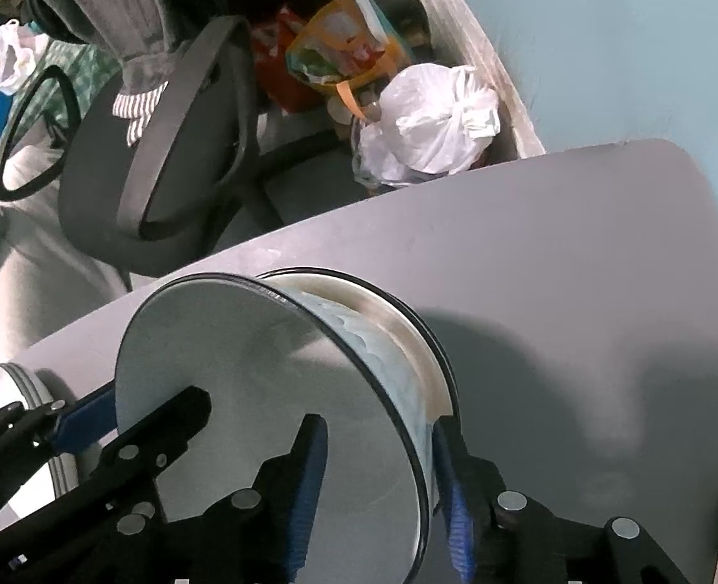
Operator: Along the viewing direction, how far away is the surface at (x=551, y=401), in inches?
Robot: 6.9 in
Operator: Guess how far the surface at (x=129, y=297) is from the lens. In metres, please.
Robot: 0.254 m
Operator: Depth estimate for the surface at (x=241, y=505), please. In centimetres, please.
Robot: 7.2 cm
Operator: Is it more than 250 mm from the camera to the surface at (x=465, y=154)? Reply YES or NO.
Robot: YES
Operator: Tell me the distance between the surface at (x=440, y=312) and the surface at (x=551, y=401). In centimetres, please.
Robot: 7.5 cm
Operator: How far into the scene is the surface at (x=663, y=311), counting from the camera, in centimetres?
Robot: 16.2 cm
